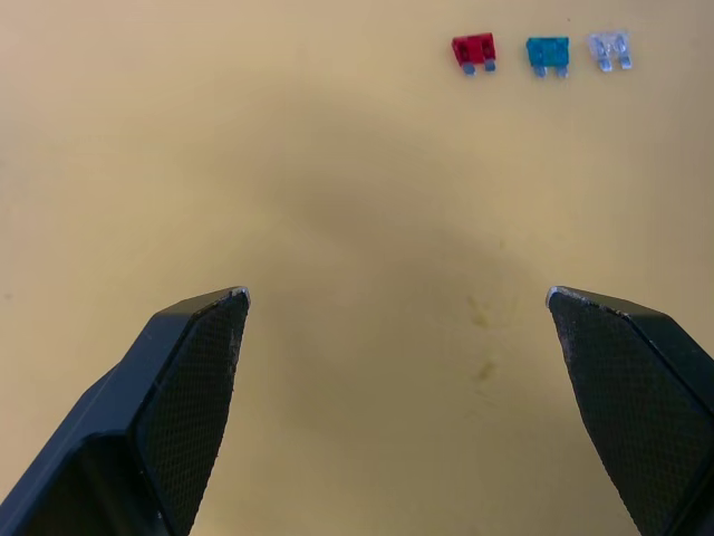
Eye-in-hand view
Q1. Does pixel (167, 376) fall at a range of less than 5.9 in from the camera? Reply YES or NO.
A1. YES.

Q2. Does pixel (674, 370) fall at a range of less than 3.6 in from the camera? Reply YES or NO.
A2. YES.

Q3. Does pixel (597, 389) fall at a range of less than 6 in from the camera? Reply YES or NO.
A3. YES.

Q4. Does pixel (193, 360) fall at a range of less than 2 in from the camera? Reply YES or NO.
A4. NO.

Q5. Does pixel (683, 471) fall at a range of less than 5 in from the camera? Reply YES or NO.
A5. YES.

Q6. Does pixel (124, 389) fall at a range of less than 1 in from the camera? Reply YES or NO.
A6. NO.

